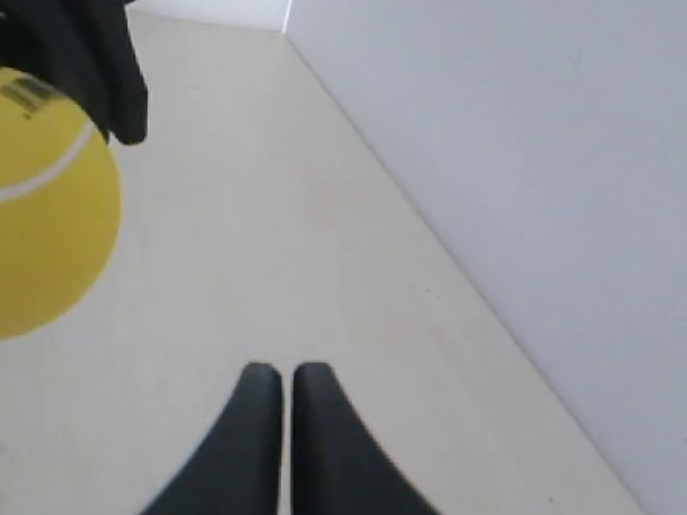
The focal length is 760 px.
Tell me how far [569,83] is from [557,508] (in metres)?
0.240

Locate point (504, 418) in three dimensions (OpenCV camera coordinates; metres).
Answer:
(0.091, 0.091, 0.445)

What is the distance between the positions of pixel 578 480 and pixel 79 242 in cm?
33.8

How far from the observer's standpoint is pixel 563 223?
468 millimetres

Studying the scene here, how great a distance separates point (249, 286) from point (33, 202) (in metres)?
0.335

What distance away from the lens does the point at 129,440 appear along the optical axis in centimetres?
36.4

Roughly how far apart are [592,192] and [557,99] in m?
0.066

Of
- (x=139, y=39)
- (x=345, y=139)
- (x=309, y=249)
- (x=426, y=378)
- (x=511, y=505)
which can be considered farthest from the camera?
(x=139, y=39)

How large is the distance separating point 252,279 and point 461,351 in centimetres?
14.0

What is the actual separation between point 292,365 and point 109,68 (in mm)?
264

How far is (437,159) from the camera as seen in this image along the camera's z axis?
0.599 meters

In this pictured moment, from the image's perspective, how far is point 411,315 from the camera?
1.650 feet

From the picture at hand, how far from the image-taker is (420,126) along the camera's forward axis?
2.044 ft

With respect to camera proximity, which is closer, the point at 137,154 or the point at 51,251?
the point at 51,251

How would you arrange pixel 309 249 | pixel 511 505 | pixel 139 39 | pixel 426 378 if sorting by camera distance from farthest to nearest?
pixel 139 39 → pixel 309 249 → pixel 426 378 → pixel 511 505

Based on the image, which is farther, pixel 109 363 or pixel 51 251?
pixel 109 363

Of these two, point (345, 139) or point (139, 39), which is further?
point (139, 39)

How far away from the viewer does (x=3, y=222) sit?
14.9cm

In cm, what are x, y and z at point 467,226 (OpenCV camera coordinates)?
(9.1, -2.3, 56.1)

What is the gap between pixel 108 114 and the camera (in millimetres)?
207

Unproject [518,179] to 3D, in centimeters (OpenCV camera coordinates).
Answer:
(11.6, -5.2, 50.7)

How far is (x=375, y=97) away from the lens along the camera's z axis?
2.278 feet

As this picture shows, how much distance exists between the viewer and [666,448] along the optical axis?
0.403 meters
